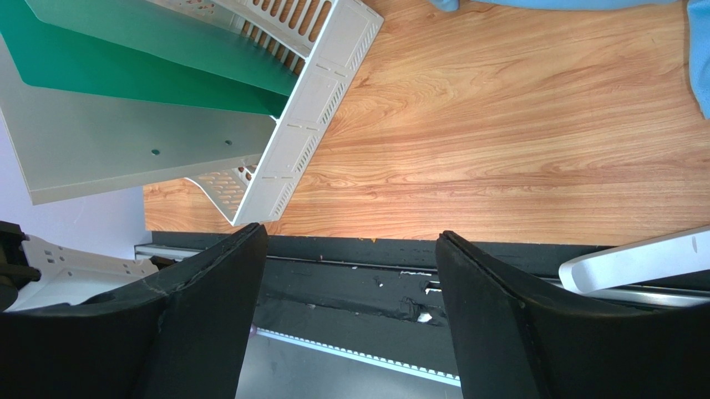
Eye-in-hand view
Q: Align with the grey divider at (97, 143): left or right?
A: Left.
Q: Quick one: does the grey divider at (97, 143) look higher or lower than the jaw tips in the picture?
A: Higher.
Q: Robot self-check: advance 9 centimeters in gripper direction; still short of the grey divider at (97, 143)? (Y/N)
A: Y.
